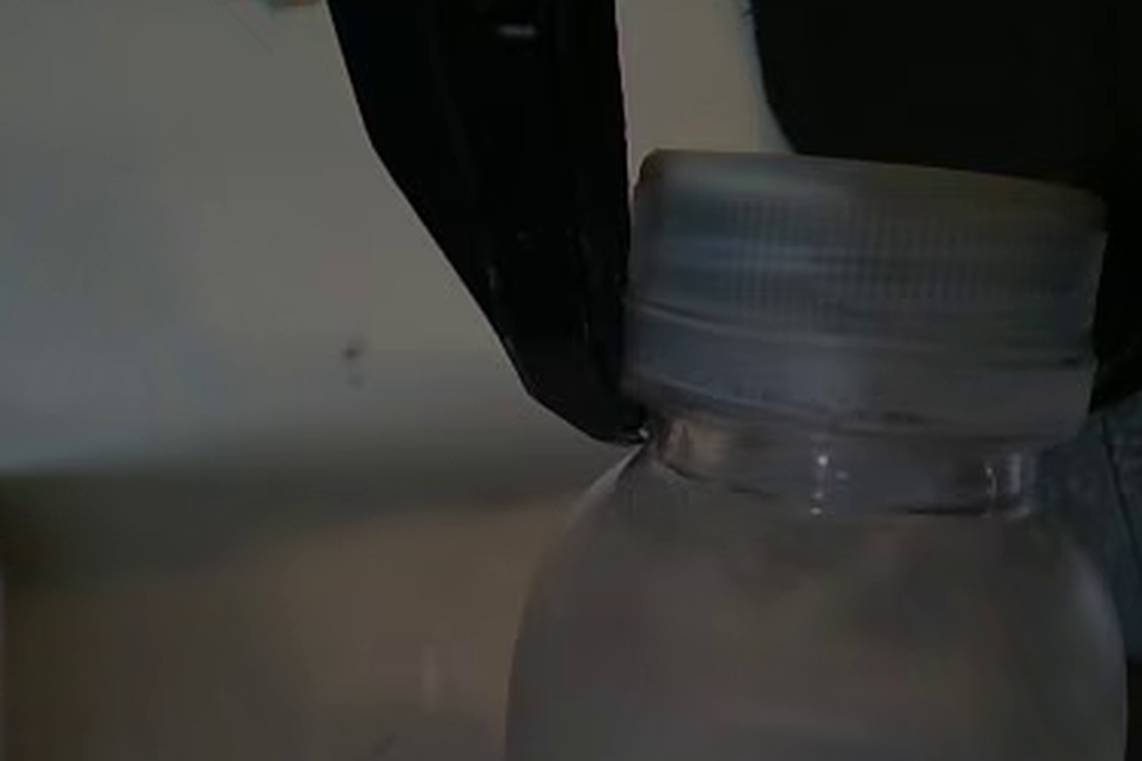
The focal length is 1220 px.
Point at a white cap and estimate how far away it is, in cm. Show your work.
Pixel: (838, 296)
Opposite edges: (632, 277), (1090, 316)
Span in the image = √((1090 − 632)² + (316 − 277)²) = 460 px
Real span ≈ 3.3 cm
Distance from the camera = focal length × real span ÷ span in the image = 1220 × 3.3 ÷ 460 = 8.8 cm
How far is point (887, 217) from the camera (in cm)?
8.2
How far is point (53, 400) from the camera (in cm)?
60.0
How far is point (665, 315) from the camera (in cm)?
8.7
